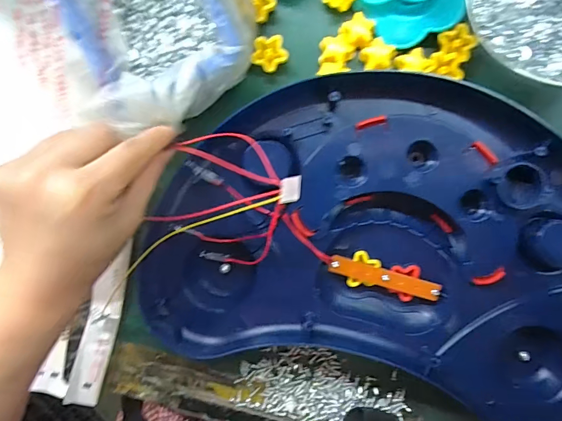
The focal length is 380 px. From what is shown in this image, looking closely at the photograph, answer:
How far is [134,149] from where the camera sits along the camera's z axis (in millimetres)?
221

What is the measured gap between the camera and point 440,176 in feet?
0.867

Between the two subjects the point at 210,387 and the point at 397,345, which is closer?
the point at 397,345

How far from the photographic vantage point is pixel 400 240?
30.8 centimetres

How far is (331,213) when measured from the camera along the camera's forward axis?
0.277m

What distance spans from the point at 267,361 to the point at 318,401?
52 mm

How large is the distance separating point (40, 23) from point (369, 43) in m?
0.223

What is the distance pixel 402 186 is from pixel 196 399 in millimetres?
238

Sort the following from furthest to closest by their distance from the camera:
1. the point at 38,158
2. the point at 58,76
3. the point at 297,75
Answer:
1. the point at 297,75
2. the point at 58,76
3. the point at 38,158

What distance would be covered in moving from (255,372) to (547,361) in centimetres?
22.3

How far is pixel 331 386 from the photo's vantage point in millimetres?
308

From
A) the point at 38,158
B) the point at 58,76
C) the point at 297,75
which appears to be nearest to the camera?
the point at 38,158

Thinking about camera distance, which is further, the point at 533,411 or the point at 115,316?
the point at 115,316

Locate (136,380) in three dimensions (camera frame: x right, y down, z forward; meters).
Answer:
(-0.122, 0.144, 0.328)

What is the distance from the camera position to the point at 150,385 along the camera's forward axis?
32.5 centimetres

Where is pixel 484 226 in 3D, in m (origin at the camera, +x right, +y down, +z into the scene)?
(0.145, 0.011, 0.262)

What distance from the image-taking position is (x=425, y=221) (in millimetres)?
284

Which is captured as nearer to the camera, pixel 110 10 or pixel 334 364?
pixel 110 10

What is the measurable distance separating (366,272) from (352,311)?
0.031 meters

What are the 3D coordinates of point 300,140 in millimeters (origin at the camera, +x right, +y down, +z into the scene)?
(15, -51, 277)

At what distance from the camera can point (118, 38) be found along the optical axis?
0.265 m

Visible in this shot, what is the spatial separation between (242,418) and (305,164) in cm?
21.8

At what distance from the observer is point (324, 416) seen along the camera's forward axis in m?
0.306
